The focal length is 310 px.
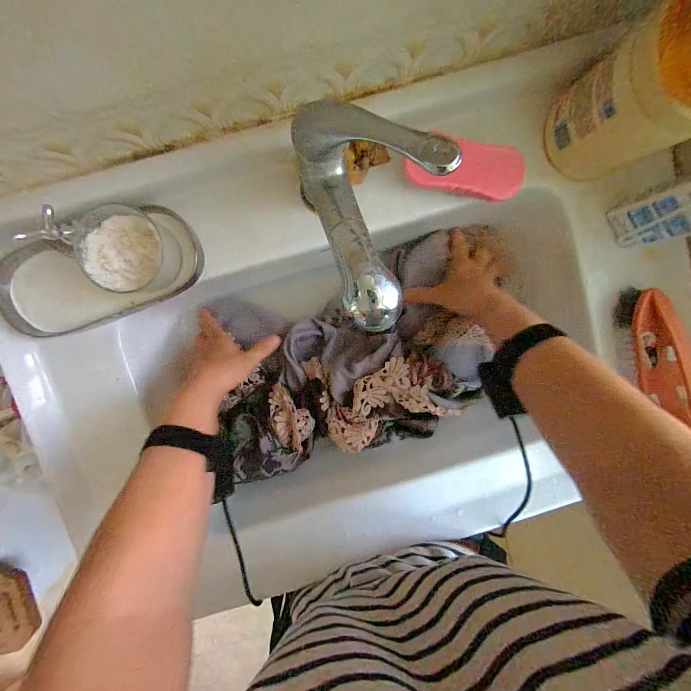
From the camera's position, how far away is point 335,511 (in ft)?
1.394

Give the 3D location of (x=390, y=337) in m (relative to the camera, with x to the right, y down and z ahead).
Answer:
(0.058, -0.011, 0.400)

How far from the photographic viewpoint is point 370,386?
399 millimetres

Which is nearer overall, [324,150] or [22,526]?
[324,150]

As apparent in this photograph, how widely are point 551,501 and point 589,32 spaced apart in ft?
1.590

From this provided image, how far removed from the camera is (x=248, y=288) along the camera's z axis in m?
0.458

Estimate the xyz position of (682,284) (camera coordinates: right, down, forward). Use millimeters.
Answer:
(405, -74, 370)

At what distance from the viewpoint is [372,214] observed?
36.1 cm

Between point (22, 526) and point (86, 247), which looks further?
point (22, 526)

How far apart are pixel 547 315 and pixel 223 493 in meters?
0.480

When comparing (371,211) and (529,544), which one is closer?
(371,211)

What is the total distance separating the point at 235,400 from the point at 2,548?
3.097 ft

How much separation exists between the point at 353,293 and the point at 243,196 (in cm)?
20.3

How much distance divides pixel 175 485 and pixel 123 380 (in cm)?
18.8

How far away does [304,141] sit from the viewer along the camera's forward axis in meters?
0.237

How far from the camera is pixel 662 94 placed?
0.800 feet

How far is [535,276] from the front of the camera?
440mm

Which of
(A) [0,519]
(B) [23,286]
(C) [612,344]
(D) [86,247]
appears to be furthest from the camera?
(A) [0,519]

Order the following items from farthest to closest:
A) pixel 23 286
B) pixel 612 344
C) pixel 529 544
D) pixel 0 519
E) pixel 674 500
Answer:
pixel 0 519 > pixel 529 544 > pixel 612 344 > pixel 23 286 > pixel 674 500

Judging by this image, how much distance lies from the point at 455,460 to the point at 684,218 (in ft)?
1.178

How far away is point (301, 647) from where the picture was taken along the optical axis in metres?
0.218

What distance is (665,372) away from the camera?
1.154 feet

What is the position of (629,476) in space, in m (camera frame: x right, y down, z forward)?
(0.201, 0.093, 0.218)
